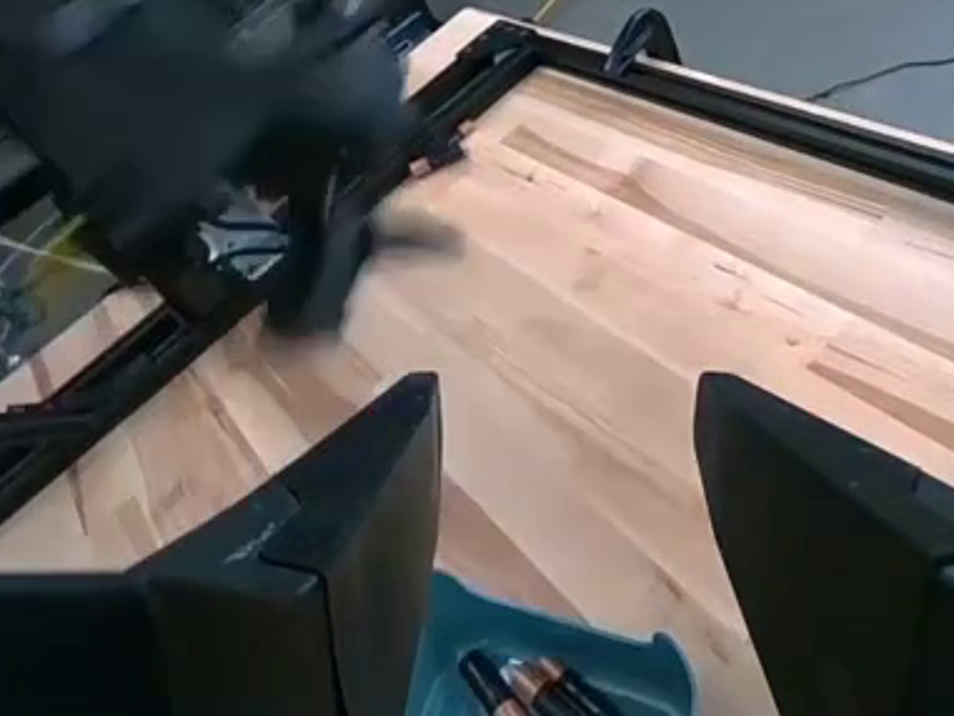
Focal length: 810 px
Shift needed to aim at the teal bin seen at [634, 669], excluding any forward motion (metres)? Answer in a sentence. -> 0.05 m to the right and 0.24 m down should do it.
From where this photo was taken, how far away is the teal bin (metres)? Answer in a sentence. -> I'd estimate 0.36 m.
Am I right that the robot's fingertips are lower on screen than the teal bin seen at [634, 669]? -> No.
